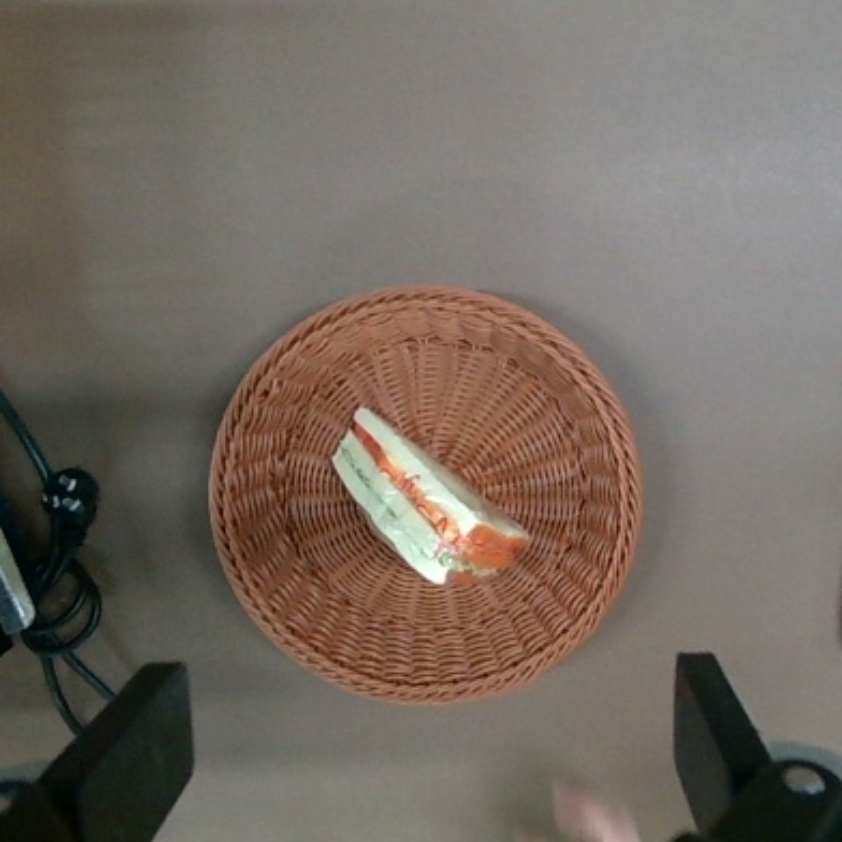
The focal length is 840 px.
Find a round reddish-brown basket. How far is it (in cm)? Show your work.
Pixel: (301, 600)
Edges: (209, 496), (641, 496)
Span in pixels = 641 - 209 = 432 px
Actual span: about 29.3 cm
Depth = focal length * actual span / span in pixels = 840 * 29.3 / 432 = 57.0 cm
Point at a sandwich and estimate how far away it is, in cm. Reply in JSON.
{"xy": [430, 499], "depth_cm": 51.6}
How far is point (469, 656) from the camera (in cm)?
60.9
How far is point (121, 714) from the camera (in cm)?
12.2
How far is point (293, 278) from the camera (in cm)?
59.2
